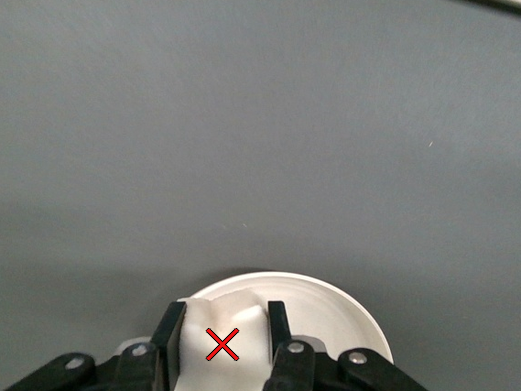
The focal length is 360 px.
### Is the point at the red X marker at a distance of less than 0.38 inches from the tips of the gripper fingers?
nope

